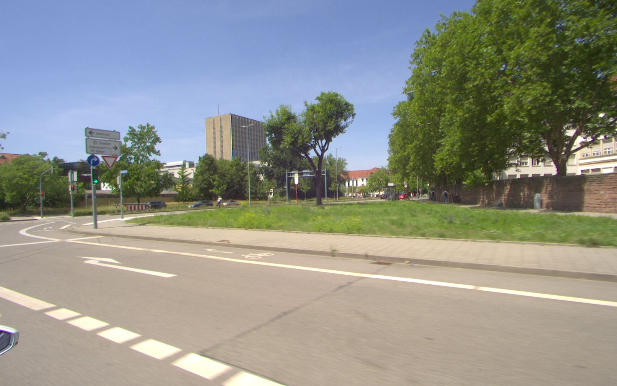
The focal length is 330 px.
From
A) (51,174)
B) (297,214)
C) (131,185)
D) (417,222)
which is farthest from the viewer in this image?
(131,185)

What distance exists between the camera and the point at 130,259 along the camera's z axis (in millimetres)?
9020

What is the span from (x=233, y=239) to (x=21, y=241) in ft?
30.1

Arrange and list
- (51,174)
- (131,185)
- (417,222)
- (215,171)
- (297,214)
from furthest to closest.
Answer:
(215,171) > (131,185) > (51,174) > (297,214) > (417,222)

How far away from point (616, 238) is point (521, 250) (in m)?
3.86

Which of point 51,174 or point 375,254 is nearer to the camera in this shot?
point 375,254

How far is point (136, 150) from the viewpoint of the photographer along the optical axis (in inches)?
2502

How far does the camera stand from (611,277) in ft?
19.6

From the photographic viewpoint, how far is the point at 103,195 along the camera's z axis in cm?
6612

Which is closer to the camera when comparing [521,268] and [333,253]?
[521,268]

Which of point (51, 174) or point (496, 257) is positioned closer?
point (496, 257)

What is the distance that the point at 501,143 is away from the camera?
1115 inches

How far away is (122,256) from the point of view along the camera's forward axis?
9.72 metres

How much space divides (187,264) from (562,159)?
90.5ft

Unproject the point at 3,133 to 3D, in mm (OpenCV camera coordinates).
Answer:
(-56479, -10533, 63231)

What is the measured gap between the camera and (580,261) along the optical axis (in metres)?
7.10

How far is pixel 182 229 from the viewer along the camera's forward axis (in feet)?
52.9

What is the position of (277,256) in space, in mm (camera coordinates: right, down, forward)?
(-860, 1727, 9407)

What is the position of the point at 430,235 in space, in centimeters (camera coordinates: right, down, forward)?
(409, 135, 1103)

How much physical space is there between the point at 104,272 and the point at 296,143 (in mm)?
24476

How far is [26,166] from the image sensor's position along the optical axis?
4586 centimetres

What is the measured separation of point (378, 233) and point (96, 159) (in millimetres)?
15758

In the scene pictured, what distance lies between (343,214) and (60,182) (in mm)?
49844
